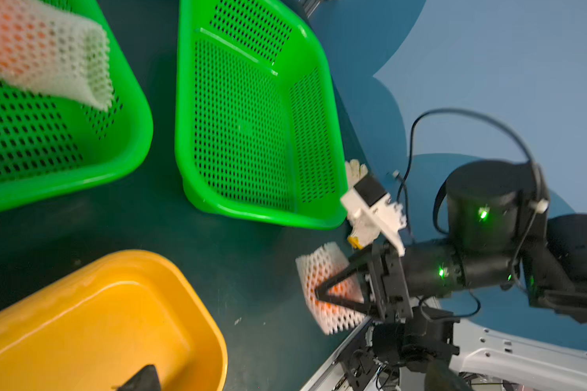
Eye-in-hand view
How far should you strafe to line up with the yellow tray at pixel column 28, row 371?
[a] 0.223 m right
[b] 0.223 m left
b
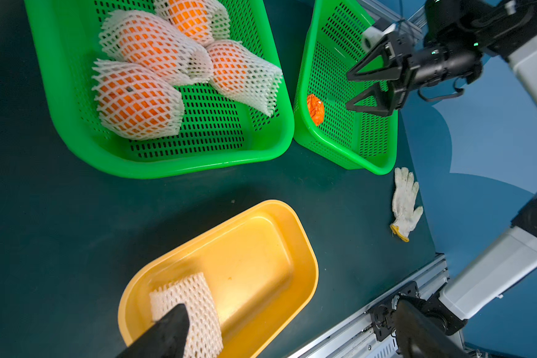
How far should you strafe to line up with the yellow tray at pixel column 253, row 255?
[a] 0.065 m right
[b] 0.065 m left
b
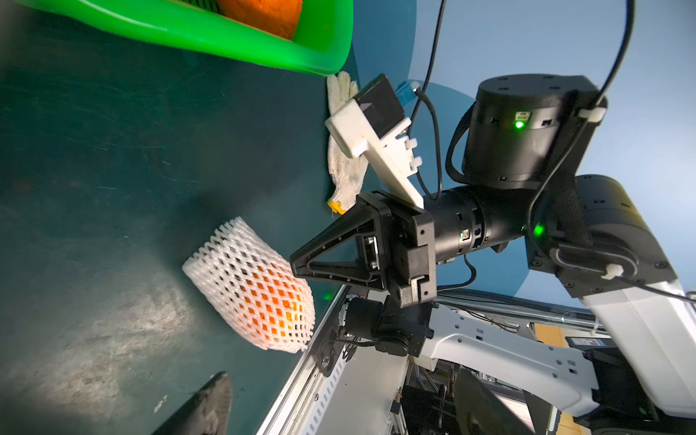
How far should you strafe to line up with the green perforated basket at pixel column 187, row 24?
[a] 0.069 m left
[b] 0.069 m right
a
